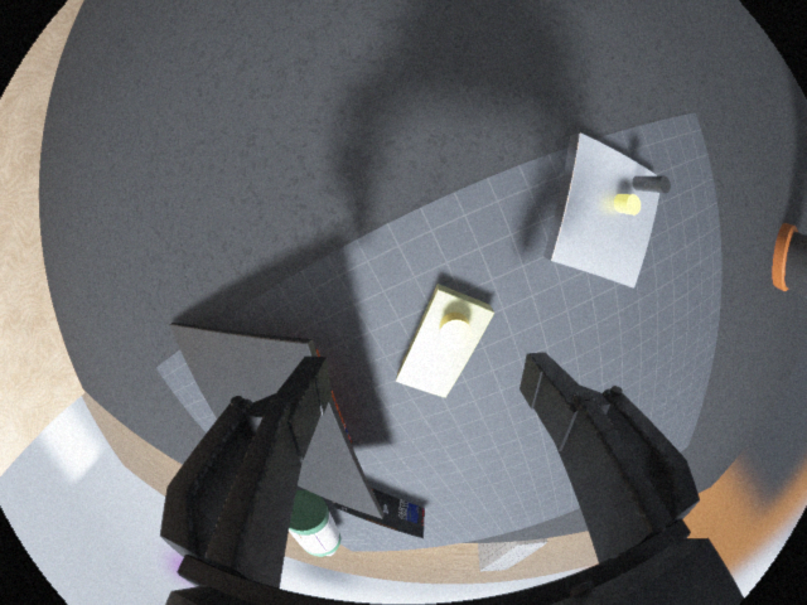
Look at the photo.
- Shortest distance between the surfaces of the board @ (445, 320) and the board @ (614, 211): 4.6cm
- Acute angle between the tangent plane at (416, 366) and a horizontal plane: 0 deg
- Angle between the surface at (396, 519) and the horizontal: 90 deg
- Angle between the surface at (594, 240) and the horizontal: 0 deg
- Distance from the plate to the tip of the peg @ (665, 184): 2.7cm
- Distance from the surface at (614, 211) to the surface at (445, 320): 12.7cm
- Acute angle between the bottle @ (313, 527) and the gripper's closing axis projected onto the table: 90 deg
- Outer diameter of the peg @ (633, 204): 1.2cm
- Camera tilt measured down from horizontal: 68 deg
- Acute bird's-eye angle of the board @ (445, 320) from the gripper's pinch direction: 69 deg
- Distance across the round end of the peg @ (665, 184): 1.0cm
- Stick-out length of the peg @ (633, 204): 1.4cm
